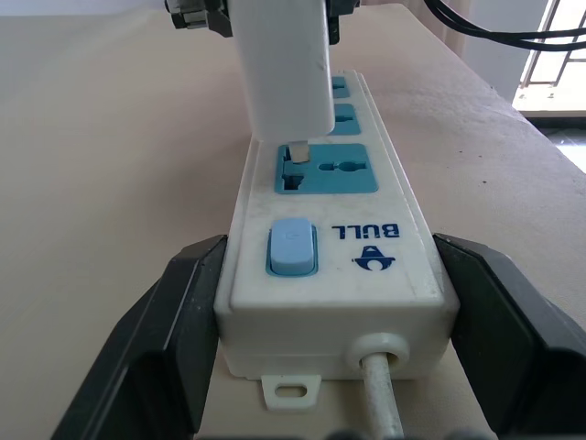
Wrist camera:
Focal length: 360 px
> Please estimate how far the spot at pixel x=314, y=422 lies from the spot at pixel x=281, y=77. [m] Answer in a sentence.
The estimated distance from the spot at pixel x=281, y=77 to the spot at pixel x=314, y=422 is 0.088 metres.
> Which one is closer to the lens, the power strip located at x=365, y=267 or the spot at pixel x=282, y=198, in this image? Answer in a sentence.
The nearer to the camera, of the power strip located at x=365, y=267 and the spot at pixel x=282, y=198, is the power strip located at x=365, y=267.
